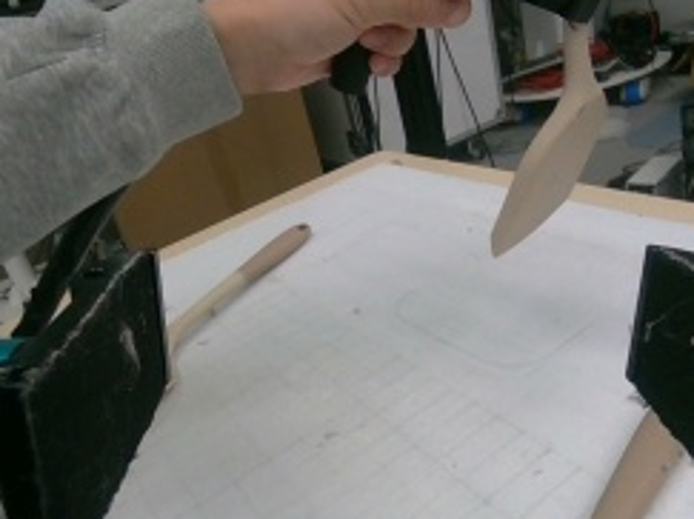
From the surface at column 635, row 84 to the surface at column 187, row 449 it is 112.5 inches.
The surface at column 635, row 84 appears at a camera distance of 108.2 inches.
The camera sees the surface at column 187, row 449 at a depth of 16.2 inches.
Out of the surface at column 495, row 269 and the surface at column 401, row 166, closest to the camera is the surface at column 495, row 269.
The image puts the surface at column 412, row 312 at a depth of 19.5 inches.
From the surface at column 412, row 312 to the surface at column 495, row 269 it is 3.3 inches.
